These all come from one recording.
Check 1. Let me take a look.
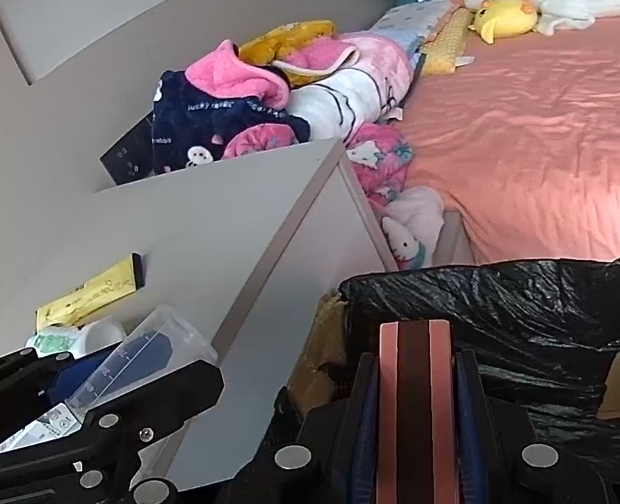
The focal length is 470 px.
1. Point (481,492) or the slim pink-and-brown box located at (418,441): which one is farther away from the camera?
The slim pink-and-brown box located at (418,441).
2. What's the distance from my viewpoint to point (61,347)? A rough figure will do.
About 0.33 metres.
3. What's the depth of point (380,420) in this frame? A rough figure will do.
About 0.10 metres.
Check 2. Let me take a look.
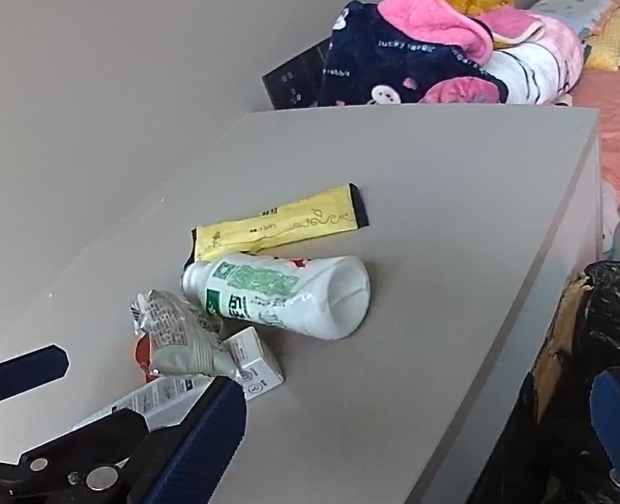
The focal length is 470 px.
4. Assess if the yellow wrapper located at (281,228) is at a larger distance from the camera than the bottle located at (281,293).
Yes.
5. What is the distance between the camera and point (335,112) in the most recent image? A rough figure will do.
About 0.54 metres.
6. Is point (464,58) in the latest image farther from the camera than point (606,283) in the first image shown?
Yes.
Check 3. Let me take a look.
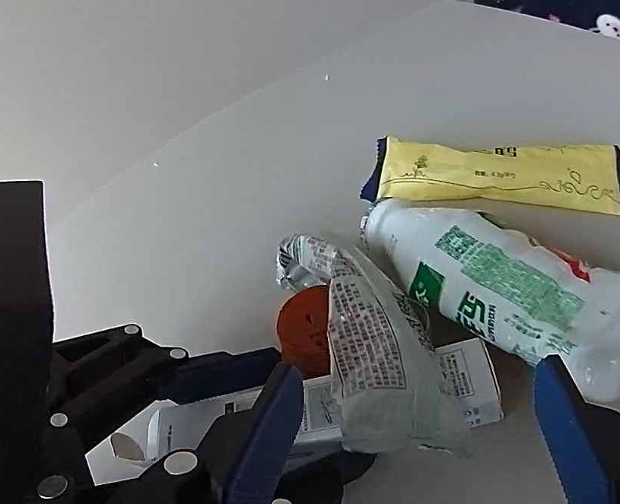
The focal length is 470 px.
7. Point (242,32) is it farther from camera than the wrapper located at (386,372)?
Yes.
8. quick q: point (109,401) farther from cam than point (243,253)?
No.
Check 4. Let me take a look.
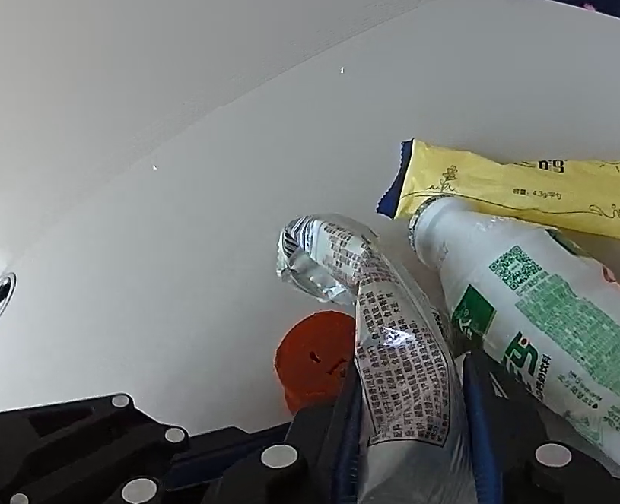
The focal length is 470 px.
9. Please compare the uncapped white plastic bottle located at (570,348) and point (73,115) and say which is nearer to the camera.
The uncapped white plastic bottle located at (570,348).
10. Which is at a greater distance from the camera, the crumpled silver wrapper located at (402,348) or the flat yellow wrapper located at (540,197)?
The flat yellow wrapper.
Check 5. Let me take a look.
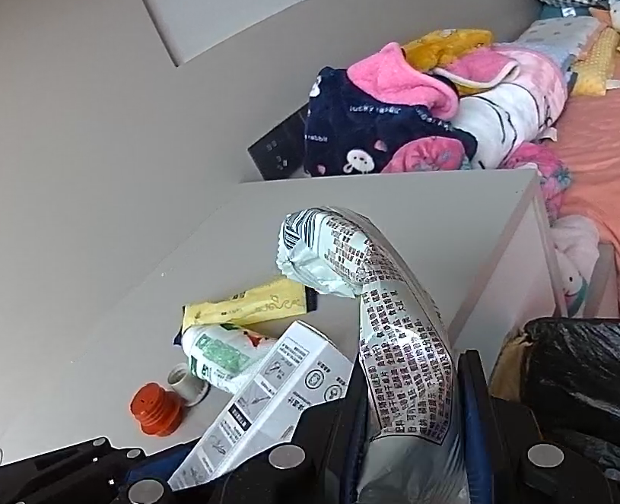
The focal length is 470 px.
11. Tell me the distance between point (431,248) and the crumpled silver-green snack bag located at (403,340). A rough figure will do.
About 0.29 metres.
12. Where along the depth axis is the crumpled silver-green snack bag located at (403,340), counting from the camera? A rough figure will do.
About 0.11 metres.
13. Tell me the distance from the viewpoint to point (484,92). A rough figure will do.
About 0.81 metres.
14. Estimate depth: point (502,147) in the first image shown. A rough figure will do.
About 0.82 metres.
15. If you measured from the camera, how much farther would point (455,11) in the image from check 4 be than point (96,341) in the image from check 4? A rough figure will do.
About 0.13 metres.
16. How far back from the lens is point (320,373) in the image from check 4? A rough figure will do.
About 0.15 metres.
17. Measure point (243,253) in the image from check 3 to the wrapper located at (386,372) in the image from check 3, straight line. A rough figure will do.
About 0.17 metres.
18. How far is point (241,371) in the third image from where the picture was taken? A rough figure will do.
About 0.20 metres.
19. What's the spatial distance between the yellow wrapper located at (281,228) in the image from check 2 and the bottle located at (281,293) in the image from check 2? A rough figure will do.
About 0.10 metres.
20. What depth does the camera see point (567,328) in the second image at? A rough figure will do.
About 0.34 metres.
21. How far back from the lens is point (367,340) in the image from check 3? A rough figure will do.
About 0.14 metres.
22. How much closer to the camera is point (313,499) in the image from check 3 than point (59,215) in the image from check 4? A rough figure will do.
0.26 metres.
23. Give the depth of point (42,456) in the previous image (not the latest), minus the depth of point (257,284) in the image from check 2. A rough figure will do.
-0.13 metres.
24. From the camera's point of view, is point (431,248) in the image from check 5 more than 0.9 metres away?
No.
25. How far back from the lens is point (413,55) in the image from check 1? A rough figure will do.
About 1.20 metres.
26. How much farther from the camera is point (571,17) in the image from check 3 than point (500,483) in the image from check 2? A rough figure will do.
0.19 metres.
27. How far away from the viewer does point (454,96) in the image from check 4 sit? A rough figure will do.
About 0.29 metres.
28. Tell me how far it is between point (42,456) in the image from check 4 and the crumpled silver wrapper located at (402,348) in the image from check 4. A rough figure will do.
About 0.13 metres.
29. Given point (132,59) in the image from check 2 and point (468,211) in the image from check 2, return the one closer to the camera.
Point (468,211) in the image from check 2.
